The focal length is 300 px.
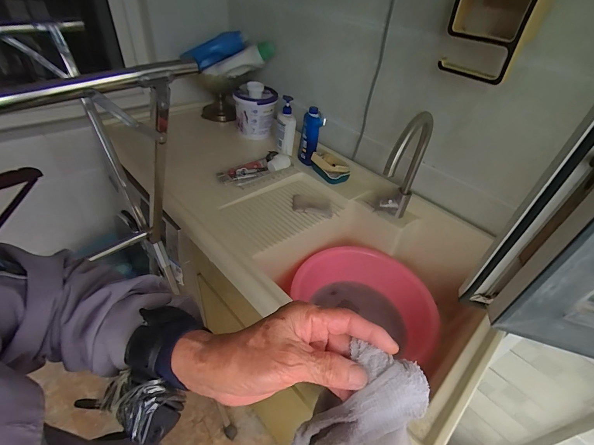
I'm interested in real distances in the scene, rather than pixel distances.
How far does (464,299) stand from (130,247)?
0.752 m

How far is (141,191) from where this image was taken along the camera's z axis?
0.909 m

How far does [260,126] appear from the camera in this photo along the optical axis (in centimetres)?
111.1

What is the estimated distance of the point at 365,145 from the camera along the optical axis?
0.999 metres

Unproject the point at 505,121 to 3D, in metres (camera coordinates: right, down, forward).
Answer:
(0.510, -0.246, 0.730)

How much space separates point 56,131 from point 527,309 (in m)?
1.313

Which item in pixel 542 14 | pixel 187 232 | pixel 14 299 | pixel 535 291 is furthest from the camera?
pixel 187 232

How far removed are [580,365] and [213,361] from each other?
2.390ft

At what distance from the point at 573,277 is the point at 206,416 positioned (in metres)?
1.329

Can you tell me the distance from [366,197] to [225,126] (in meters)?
0.647

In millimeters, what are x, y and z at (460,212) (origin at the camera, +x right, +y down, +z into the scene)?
(480, -30, 876)

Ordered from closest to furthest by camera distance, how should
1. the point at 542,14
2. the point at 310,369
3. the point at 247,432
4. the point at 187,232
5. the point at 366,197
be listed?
the point at 310,369 < the point at 542,14 < the point at 187,232 < the point at 366,197 < the point at 247,432

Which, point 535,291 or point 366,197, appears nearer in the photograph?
point 535,291

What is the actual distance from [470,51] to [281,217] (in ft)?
1.943

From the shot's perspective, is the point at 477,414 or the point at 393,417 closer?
the point at 393,417

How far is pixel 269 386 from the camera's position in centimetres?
22.3

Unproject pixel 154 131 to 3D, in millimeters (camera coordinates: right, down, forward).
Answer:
(-226, -144, 476)

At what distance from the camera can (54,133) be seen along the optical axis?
1.010m

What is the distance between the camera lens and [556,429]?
683 millimetres

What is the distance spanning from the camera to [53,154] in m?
1.055

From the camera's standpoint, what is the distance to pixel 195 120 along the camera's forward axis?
1171mm

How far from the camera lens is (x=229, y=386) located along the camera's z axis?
0.744 ft

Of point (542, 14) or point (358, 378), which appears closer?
point (358, 378)
